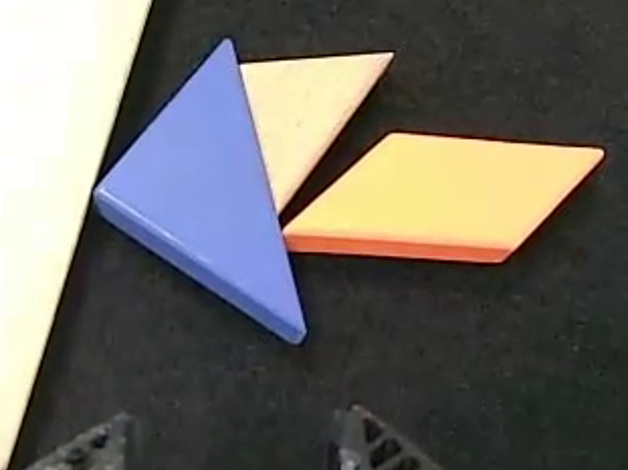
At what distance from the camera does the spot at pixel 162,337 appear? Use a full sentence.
In this image, the depth of the spot at pixel 162,337 is roughly 17.0 centimeters.
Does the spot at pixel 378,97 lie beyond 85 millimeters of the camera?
yes
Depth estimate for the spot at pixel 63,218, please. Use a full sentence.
The distance between the lens and the spot at pixel 63,218 is 17.3 centimeters.
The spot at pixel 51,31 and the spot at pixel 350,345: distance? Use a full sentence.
The spot at pixel 51,31 and the spot at pixel 350,345 sit about 8.9 centimeters from each other.
